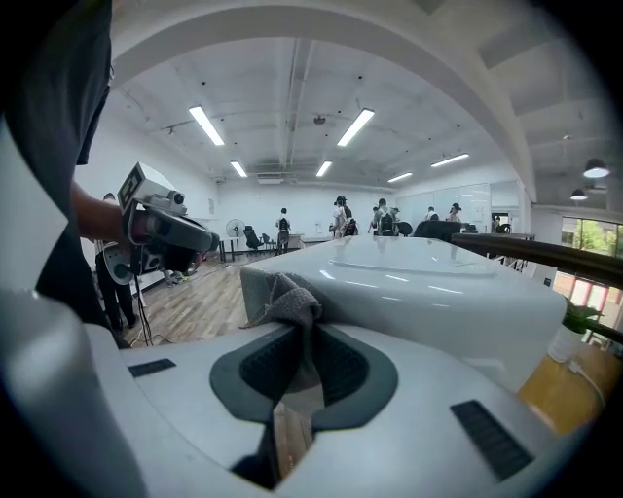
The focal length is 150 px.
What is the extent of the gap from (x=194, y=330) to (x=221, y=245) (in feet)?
12.864

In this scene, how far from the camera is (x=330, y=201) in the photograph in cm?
575.4

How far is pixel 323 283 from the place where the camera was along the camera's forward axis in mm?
118

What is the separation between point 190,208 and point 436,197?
26.648 ft

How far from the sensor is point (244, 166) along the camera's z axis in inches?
188.16

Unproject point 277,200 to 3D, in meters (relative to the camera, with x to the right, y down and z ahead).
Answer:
(-1.282, -1.827, 5.569)

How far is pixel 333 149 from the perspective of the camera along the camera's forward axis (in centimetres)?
419.9

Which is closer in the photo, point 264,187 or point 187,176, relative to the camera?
point 187,176

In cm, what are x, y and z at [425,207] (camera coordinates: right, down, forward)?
(427.5, -147.1, 454.9)

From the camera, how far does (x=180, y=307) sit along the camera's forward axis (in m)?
1.637

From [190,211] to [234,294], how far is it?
3.323 m

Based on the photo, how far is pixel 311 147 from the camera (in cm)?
409.0

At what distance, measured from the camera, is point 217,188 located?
5168 mm

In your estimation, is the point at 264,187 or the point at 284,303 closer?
the point at 284,303

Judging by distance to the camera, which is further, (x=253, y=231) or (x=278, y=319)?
(x=253, y=231)

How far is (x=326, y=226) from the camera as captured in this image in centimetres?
584.6

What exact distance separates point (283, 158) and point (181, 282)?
15.169 ft

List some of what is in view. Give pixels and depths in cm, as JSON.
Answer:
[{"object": "gray cloth", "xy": [289, 298], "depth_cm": 10.0}]
